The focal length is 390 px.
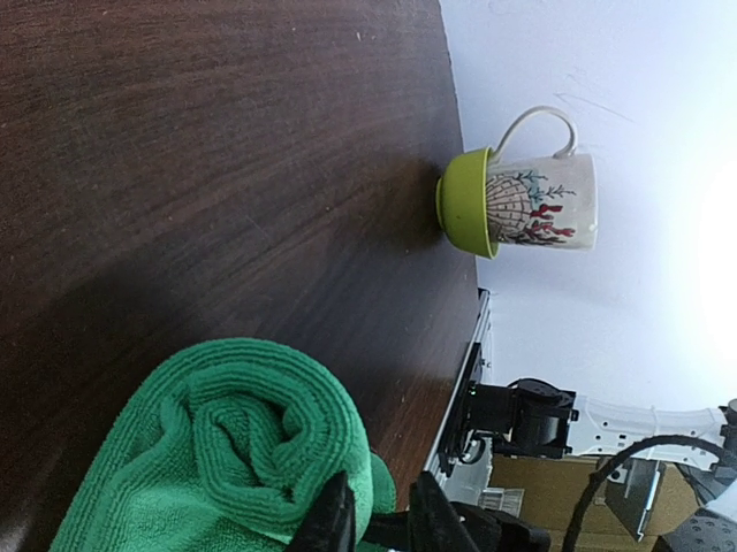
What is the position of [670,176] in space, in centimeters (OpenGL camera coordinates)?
(40.9, 15.6, -42.2)

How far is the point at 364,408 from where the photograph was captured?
0.24 metres

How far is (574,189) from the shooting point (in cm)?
28.9

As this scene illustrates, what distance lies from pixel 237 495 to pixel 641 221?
59.1 centimetres

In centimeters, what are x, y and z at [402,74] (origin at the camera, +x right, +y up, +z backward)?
(1.9, 17.1, -27.8)

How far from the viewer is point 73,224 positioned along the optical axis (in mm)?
80

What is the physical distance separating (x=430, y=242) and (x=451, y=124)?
6.35 inches

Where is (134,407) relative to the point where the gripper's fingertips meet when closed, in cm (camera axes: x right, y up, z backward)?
(-7.3, 1.8, -0.2)

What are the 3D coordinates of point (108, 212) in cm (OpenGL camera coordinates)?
(-7.6, 2.1, -9.0)

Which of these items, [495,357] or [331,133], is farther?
[495,357]

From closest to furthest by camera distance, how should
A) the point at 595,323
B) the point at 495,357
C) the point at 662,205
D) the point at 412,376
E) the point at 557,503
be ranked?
the point at 412,376
the point at 662,205
the point at 595,323
the point at 495,357
the point at 557,503

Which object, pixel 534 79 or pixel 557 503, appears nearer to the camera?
pixel 534 79

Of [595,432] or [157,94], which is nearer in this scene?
[157,94]

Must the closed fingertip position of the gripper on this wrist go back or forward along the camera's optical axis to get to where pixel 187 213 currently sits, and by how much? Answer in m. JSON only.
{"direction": "forward", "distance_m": 0.024}

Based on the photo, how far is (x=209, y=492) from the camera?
3.31 inches

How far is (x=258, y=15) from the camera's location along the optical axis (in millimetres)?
134

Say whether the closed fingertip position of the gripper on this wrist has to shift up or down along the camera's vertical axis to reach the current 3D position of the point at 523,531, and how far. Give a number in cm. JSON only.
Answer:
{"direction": "down", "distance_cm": 6.3}

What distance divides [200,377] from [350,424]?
0.04 metres

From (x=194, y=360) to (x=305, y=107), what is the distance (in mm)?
128

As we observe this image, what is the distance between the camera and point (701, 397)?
21.95 inches

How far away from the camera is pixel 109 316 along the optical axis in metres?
0.09

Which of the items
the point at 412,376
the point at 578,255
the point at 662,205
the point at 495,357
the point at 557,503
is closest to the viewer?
the point at 412,376

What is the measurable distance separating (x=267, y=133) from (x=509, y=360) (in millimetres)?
652

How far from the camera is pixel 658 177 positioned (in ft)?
1.42

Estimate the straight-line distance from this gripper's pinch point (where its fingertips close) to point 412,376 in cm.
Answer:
23.4

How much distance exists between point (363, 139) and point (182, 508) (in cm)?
21.1

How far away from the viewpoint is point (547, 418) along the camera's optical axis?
1.339 feet
